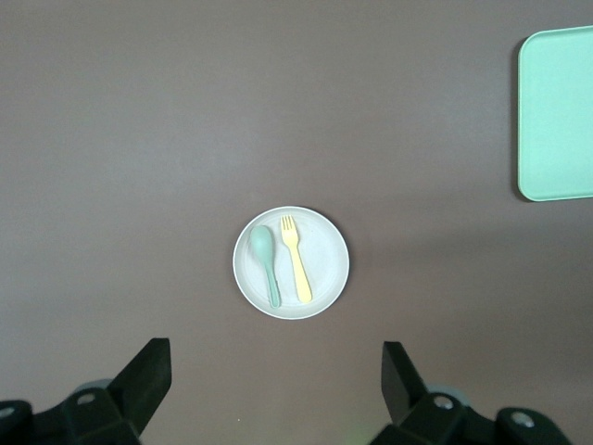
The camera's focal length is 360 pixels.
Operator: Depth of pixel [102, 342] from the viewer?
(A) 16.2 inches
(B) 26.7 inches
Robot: (B)
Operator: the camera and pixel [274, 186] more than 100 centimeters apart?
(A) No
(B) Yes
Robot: (A)
